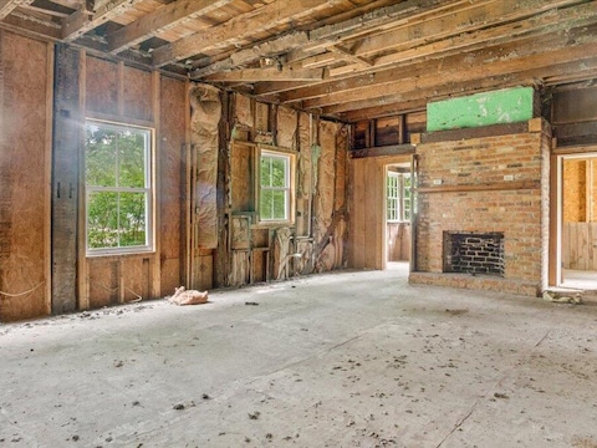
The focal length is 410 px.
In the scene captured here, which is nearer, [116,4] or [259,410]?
[259,410]

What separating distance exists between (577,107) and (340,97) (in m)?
3.48

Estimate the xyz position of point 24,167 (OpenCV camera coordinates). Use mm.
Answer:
(-2878, -594, 4078)

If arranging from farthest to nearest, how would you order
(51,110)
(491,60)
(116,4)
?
1. (491,60)
2. (51,110)
3. (116,4)

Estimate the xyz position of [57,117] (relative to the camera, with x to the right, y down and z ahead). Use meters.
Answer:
(-2.66, -1.17, 4.32)

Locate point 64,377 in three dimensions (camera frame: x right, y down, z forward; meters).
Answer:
(-1.57, 1.03, 2.63)

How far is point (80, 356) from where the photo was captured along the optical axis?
3.04 metres

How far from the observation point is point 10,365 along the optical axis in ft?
9.24

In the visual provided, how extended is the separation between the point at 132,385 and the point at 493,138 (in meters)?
5.93

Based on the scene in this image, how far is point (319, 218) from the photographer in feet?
26.4

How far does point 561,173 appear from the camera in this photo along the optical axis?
6.75 metres

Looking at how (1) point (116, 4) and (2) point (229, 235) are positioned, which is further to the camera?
(2) point (229, 235)

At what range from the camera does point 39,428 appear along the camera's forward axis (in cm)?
198

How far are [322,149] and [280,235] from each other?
209 cm

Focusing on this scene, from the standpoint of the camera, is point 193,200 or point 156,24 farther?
point 193,200

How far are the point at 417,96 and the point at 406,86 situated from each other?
604mm

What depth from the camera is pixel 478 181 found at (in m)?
6.45

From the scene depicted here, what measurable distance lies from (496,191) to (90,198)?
566 centimetres

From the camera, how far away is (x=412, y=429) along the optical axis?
6.96 feet

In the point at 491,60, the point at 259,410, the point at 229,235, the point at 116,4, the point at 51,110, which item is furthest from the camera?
the point at 229,235

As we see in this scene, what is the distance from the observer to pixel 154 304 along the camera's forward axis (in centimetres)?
498

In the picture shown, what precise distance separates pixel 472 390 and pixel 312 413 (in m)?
1.07

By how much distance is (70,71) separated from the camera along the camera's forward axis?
4.42 m
